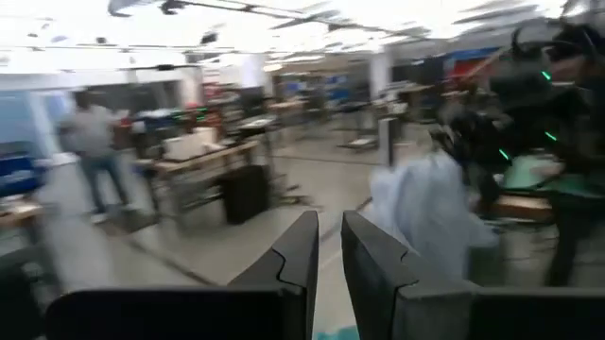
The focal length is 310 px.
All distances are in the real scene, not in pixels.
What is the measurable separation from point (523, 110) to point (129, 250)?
11.970ft

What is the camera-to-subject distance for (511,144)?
1.273 feet

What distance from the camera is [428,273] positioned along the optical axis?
0.208 feet

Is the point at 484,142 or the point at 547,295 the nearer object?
the point at 547,295

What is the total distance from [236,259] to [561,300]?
3105mm

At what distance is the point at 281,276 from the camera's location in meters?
0.061

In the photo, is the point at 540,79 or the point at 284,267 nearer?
the point at 284,267

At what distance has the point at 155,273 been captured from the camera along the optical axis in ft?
9.123

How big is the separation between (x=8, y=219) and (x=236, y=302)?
2866mm

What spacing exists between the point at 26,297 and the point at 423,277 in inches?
113.82

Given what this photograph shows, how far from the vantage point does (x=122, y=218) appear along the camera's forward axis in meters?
3.973

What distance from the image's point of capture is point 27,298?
2.067 metres

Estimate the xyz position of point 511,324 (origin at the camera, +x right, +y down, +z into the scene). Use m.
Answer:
(0.024, 0.018, 0.036)

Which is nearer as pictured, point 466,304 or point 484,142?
point 466,304

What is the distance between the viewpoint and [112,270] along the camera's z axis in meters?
2.850

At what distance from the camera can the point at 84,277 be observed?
2774 mm

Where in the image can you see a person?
[95, 142]

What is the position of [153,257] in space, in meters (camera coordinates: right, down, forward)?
(-1.518, 0.849, 3.050)
